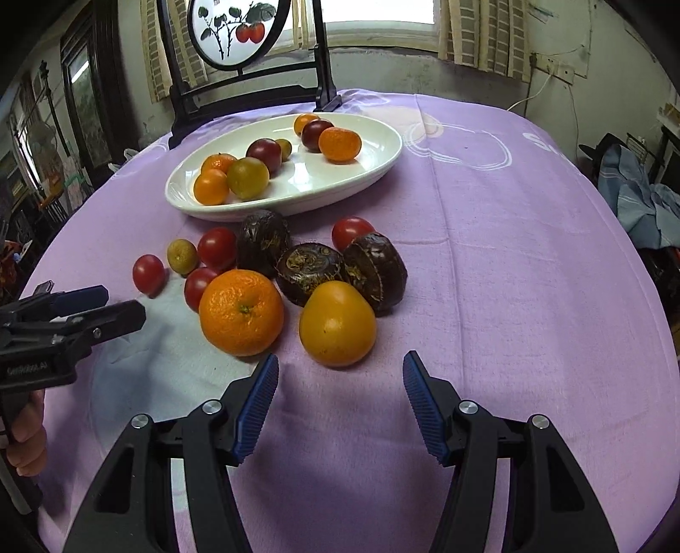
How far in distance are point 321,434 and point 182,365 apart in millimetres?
95

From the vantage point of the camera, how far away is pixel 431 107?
36.9 centimetres

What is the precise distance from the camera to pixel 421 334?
139 millimetres

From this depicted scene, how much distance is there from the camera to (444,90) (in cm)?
75.1

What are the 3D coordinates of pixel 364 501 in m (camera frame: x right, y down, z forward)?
(0.010, 0.094, 0.088)

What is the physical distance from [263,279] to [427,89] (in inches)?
42.63

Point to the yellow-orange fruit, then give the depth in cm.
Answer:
[338, 323], 11.4 cm

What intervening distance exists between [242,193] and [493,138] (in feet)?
1.137

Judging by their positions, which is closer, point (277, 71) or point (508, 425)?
point (508, 425)

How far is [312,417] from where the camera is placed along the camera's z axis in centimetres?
11.5

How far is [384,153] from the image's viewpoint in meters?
0.239

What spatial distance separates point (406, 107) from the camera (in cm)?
36.4

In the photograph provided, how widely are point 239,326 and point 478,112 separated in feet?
1.741

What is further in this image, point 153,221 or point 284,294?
point 153,221

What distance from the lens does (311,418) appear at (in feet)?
0.379

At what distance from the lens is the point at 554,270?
15.2cm

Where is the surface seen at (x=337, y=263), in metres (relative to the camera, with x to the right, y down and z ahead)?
(-0.002, -0.015, 0.153)

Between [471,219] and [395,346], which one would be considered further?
[471,219]
